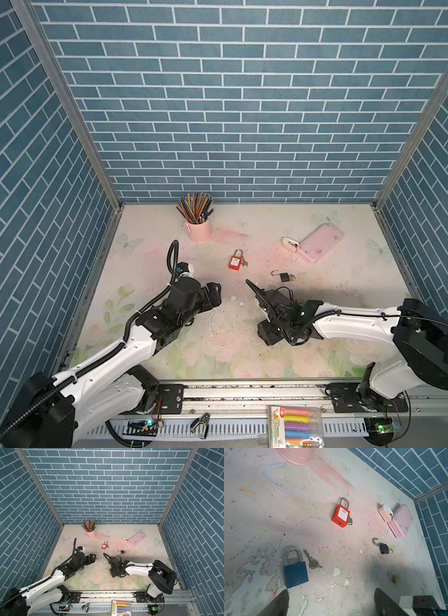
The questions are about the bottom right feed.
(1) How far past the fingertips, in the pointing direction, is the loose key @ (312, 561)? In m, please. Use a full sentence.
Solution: Looking down the gripper's axis, the fingertips are behind the loose key @ (312, 561) by 0.101 metres.
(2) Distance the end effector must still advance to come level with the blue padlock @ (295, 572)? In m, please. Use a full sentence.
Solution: Counting only the direction the gripper points, the blue padlock @ (295, 572) is ahead of the jaw tips by 0.067 metres.
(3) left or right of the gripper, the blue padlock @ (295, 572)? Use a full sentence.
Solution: The side of the gripper that the blue padlock @ (295, 572) is on is the left.
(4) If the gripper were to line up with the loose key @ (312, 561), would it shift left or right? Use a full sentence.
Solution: From the hand's current position, the loose key @ (312, 561) is to the left.
